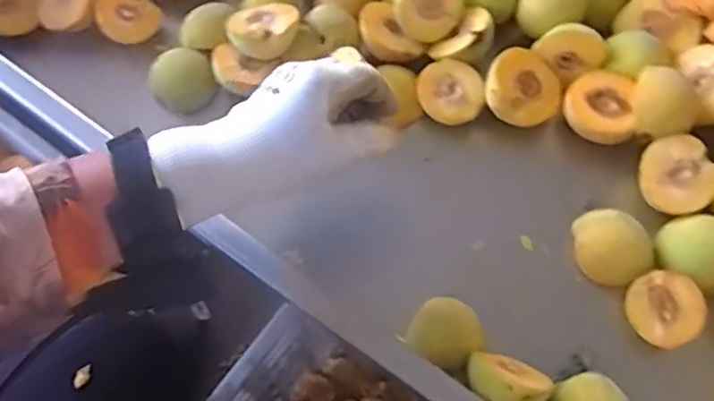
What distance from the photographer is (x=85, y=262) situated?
14.32 inches

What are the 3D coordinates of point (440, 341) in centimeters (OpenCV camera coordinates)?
(6.1, 10.3, 47.8)

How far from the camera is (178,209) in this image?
0.38 metres

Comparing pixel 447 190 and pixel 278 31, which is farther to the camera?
pixel 447 190

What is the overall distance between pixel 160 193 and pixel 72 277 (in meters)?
0.07

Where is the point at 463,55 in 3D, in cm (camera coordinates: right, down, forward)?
(9.3, -12.6, 56.3)

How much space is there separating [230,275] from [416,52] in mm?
449

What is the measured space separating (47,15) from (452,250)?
17.13 inches

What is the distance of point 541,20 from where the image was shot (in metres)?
0.57

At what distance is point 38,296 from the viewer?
0.37 m

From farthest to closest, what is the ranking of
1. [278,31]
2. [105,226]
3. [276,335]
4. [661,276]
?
[276,335], [278,31], [661,276], [105,226]

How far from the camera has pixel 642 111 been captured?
526mm

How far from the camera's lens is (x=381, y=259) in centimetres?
63.0

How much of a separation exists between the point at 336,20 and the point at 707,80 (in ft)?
1.05

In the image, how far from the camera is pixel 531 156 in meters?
0.60

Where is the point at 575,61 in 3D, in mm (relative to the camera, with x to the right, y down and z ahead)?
(189, -120, 562)

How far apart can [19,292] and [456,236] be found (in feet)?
1.27

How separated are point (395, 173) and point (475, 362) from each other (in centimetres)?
23.7

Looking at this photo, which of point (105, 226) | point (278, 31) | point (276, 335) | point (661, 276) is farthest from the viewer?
point (276, 335)

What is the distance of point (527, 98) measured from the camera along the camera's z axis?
1.800ft

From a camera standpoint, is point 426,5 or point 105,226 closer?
point 105,226

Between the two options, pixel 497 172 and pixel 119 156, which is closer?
pixel 119 156

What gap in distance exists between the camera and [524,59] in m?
0.56
